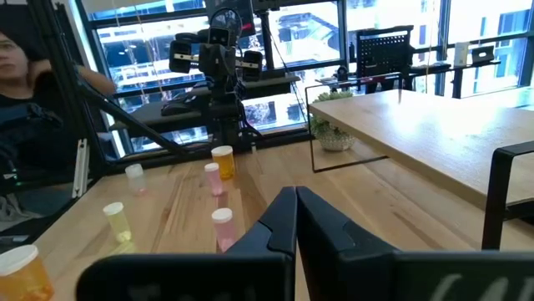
Q1. After rotating the image 360 degrees, does the white cap at pixel x=17, y=257 appear to the left of the pink bottle at pixel x=212, y=167?
[A] yes [B] no
A1. [A] yes

Q2. Looking from the camera, where would a wedge on the white cap at pixel x=17, y=257 stop it from drifting sideways into the pink bottle at pixel x=212, y=167, left or right?
[A] right [B] left
A2. [A] right

